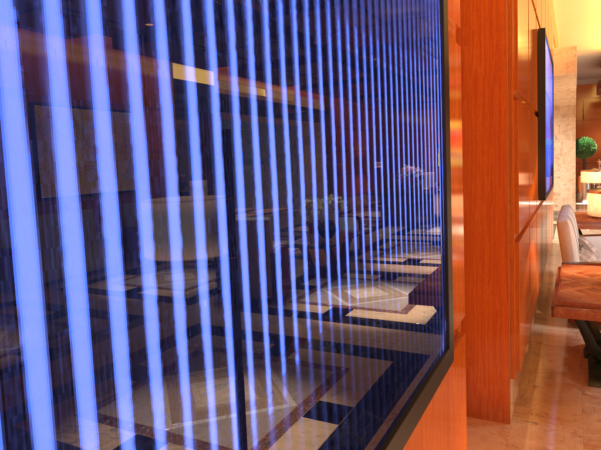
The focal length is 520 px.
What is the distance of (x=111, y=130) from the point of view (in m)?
0.28

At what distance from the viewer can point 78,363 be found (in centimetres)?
26

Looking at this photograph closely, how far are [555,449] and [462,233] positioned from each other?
1.94 meters

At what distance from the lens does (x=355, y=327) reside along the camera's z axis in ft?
1.96

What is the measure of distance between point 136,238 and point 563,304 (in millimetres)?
3491

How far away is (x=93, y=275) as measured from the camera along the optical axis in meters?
0.27

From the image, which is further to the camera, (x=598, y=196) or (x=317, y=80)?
(x=598, y=196)

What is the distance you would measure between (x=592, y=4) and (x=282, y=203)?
11071 mm

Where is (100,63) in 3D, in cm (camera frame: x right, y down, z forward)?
(-11, -7, 27)

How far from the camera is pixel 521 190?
3055mm

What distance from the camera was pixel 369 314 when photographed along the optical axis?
0.64 metres

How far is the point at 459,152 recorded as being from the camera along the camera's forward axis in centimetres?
140

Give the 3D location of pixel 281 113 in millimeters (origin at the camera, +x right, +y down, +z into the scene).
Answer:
(-16, -78, 444)

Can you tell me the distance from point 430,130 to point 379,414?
479mm

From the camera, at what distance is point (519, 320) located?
2.97 meters

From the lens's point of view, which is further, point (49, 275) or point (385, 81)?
point (385, 81)

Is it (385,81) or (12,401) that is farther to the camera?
(385,81)

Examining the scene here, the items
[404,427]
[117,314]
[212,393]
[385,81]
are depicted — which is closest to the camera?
[117,314]

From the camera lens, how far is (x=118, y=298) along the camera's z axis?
286 mm

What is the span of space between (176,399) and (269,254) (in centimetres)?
14

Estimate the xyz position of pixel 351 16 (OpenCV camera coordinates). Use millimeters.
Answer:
(57, -211, 583)

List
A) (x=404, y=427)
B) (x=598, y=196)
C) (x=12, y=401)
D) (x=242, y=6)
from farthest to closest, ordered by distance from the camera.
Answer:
1. (x=598, y=196)
2. (x=404, y=427)
3. (x=242, y=6)
4. (x=12, y=401)

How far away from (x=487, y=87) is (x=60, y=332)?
294cm
